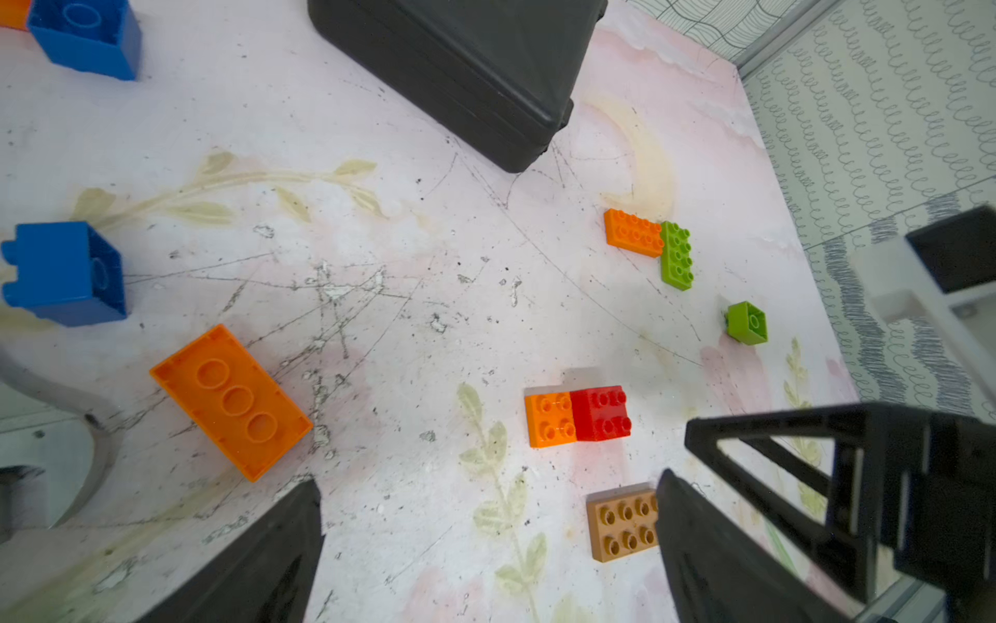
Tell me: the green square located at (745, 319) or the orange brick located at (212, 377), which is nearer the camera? The orange brick
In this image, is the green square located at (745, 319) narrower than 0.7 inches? No
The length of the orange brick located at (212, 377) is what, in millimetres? About 63 millimetres
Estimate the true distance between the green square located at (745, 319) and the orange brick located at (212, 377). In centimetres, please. About 43.1 centimetres
